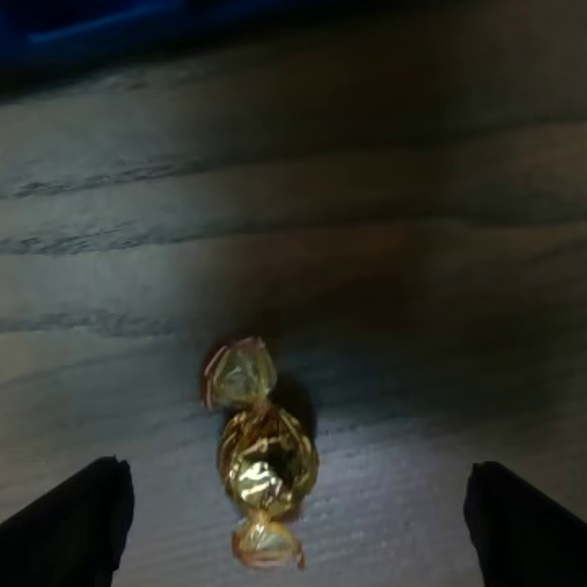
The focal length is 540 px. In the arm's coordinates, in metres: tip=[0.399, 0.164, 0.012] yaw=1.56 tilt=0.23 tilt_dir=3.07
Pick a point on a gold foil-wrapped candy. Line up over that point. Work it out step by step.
Gold foil-wrapped candy: pixel (261, 470)
Going straight down, the gripper lands at: (306, 412)
Error right in the image ≈ -0.010 m
Error up in the image ≈ -0.010 m
Image right, in the arm's axes = (cos(yaw), sin(yaw)) = (cos(1.56), sin(1.56)) = (0.011, 1.000)
Image up, in the arm's axes = (-sin(yaw), cos(yaw)) = (-1.000, 0.011)
Move = error right × image right + error up × image up = -0.010 × (0.011, 1.000) + (-0.010) × (-1.000, 0.011) = (0.010, -0.010) m
New position = tip + move = (0.399, 0.164) + (0.010, -0.010) = (0.409, 0.154) m
Length of the move = √(0.010² + (-0.010)²) = 0.014 m
Lined up already (within 0.02 m)? 0.014 < 0.02, so yes
